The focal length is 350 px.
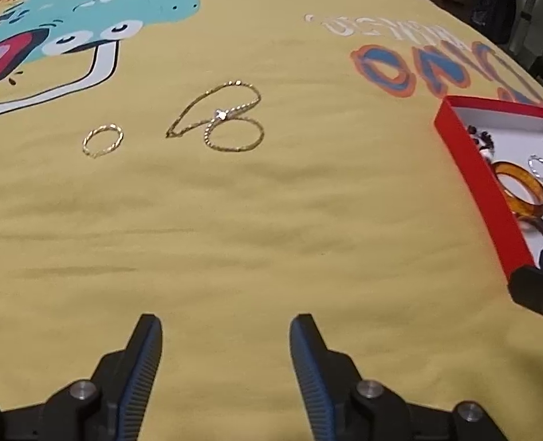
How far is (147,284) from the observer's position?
0.726 ft

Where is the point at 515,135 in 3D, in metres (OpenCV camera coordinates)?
(0.308, -0.106, 0.352)

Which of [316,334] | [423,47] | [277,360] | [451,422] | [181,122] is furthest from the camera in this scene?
[423,47]

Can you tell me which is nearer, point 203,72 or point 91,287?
point 91,287

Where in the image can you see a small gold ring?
(103,141)

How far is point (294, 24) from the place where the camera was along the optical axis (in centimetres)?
46.8

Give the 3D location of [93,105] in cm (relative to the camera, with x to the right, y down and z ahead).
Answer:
(-18.8, -12.6, 32.8)

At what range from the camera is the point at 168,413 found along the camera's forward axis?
0.575 feet

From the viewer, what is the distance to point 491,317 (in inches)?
8.60

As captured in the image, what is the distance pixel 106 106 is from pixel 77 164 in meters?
0.09

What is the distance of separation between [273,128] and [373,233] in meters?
0.13

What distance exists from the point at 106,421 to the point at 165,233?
0.19 m

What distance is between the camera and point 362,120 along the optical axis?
0.33m

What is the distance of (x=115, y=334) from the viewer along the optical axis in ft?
0.66

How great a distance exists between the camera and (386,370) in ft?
0.64

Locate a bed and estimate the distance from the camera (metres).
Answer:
(232, 246), 0.242 metres

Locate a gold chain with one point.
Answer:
(217,114)

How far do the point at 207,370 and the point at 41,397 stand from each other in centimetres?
11.3

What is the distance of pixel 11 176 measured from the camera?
26.8 centimetres
